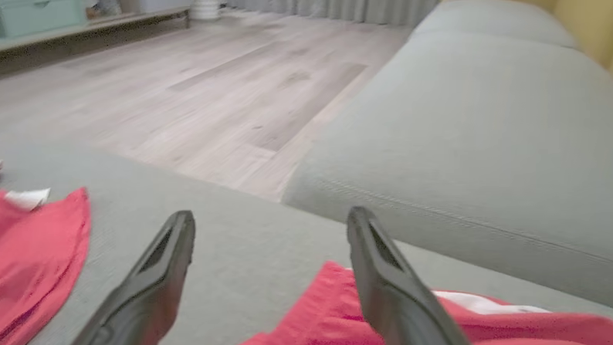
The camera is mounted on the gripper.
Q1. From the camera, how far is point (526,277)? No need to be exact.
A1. From the viewpoint of this photo, point (526,277) is 17 in away.

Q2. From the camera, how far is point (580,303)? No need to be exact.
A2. From the viewpoint of this photo, point (580,303) is 12 in away.

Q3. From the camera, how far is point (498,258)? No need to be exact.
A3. From the viewpoint of this photo, point (498,258) is 17 in away.

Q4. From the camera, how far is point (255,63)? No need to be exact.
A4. From the viewpoint of this photo, point (255,63) is 86 in away.

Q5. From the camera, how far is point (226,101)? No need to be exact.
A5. From the viewpoint of this photo, point (226,101) is 65 in away.

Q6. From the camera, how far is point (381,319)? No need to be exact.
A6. From the viewpoint of this photo, point (381,319) is 3 in away.

